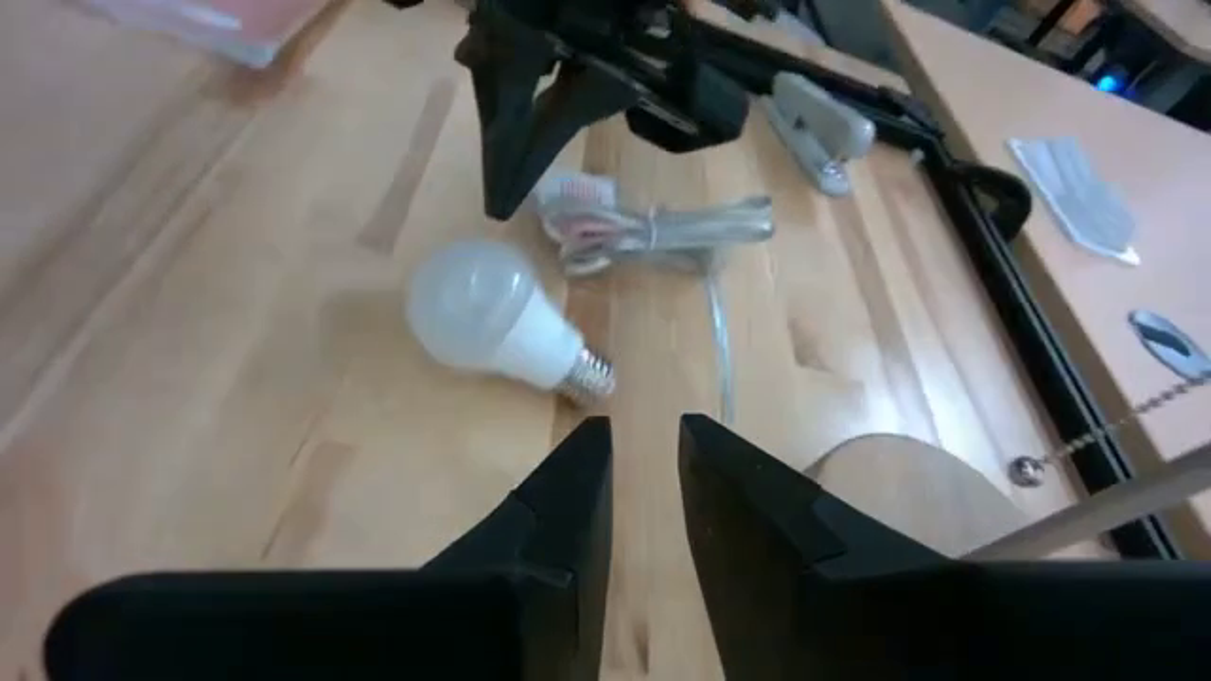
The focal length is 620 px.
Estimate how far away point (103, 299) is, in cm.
24.6
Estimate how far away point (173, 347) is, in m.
0.243
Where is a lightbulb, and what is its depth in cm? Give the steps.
Pixel: (489, 328)
Edges: (465, 368), (549, 301)
Apparent size = sqrt((549 - 465)^2 + (368 - 301)^2) = 107 px
True size ≈ 4.6 cm
Distance from the camera = focal length * true size / apparent size = 620 * 4.6 / 107 = 26.7 cm
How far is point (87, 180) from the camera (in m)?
0.278
